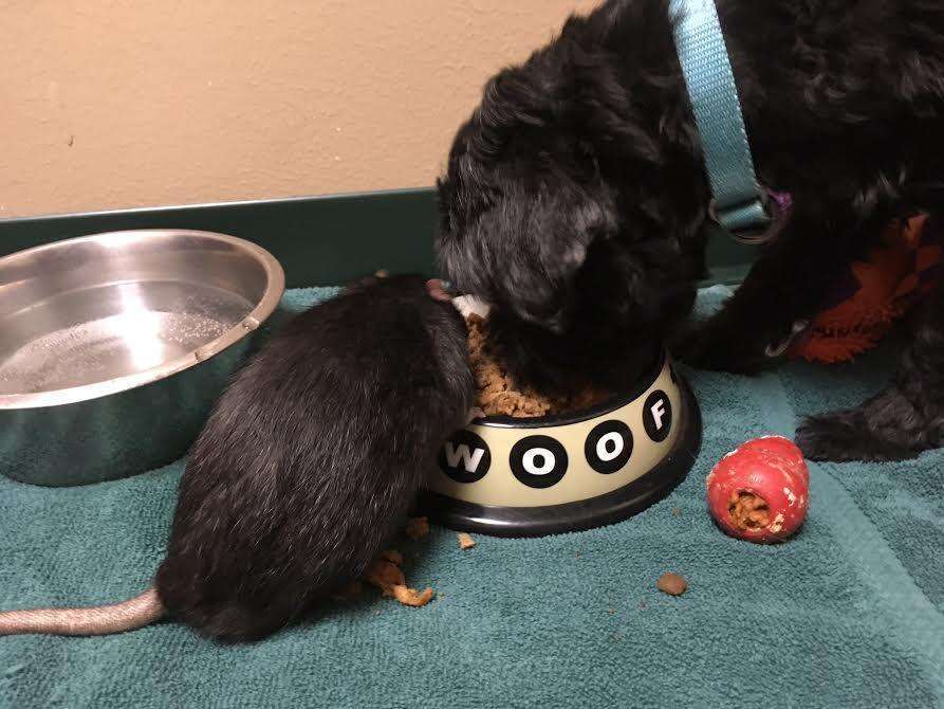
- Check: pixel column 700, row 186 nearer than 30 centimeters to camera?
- no
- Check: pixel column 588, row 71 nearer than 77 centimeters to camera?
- yes
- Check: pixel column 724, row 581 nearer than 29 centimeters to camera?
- no
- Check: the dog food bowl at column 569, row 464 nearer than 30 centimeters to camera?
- no
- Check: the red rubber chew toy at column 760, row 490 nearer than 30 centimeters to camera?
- no
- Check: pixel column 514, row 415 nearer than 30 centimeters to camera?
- no
